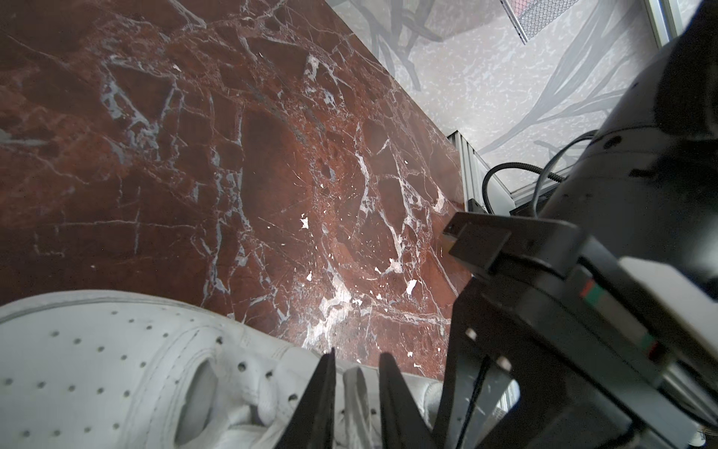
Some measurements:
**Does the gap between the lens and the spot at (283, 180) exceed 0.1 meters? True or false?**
true

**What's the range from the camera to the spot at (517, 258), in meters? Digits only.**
0.075

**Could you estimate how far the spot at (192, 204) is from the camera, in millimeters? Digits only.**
188

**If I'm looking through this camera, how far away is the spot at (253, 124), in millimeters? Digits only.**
250

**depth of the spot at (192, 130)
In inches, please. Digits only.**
8.2

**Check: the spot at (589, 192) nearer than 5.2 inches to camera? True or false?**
true

